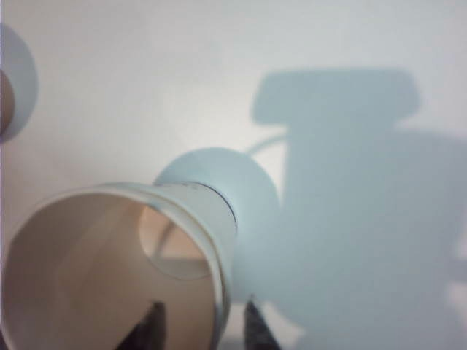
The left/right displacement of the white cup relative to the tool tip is 0.052 meters left.
